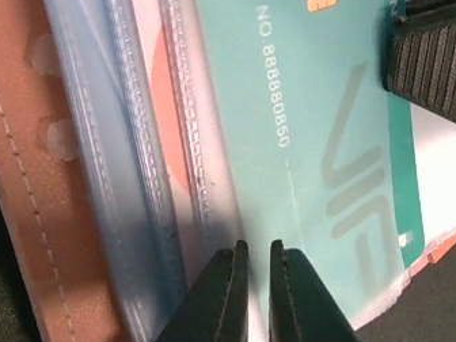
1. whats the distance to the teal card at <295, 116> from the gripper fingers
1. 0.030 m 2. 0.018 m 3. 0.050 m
1. 0.030 m
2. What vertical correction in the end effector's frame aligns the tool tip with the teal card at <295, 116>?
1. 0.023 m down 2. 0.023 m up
2. 0.023 m up
